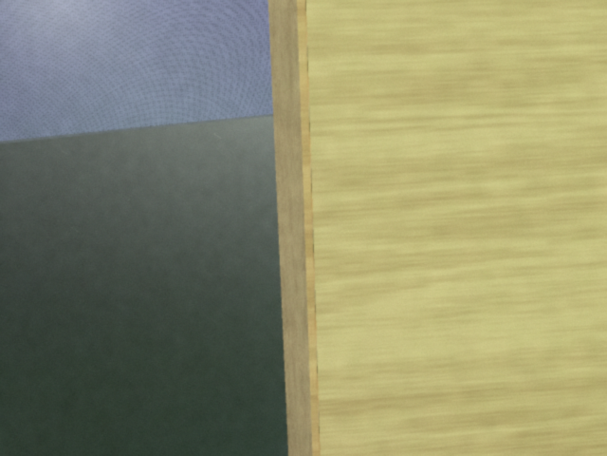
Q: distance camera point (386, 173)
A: 373 millimetres
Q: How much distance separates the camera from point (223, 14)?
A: 3853 millimetres
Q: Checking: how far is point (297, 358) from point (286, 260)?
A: 73 millimetres
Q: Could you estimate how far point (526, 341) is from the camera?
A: 407 millimetres
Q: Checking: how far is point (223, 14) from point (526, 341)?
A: 3662 millimetres
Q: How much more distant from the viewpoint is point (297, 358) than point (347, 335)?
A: 91 millimetres
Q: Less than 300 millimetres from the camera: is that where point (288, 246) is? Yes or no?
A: no
